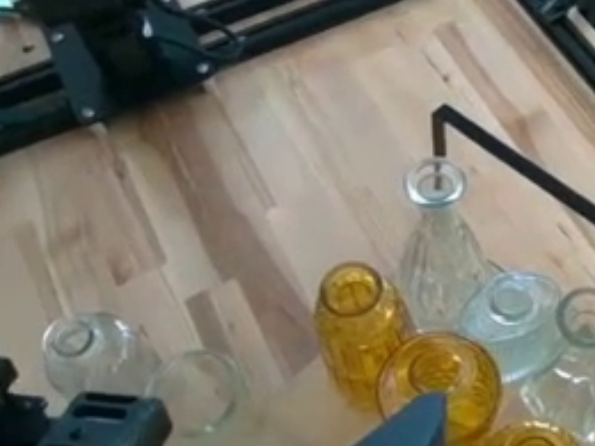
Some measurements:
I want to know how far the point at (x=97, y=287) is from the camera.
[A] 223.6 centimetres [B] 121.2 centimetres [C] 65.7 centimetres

C

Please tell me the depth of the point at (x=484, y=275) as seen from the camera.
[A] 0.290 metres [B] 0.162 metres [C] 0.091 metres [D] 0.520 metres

D

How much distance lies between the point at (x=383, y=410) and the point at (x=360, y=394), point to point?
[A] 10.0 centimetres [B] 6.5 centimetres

B

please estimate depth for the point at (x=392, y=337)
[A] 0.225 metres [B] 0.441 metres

B

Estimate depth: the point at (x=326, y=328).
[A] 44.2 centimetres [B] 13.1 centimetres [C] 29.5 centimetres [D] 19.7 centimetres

A

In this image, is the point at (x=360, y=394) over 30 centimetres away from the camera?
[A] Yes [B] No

A

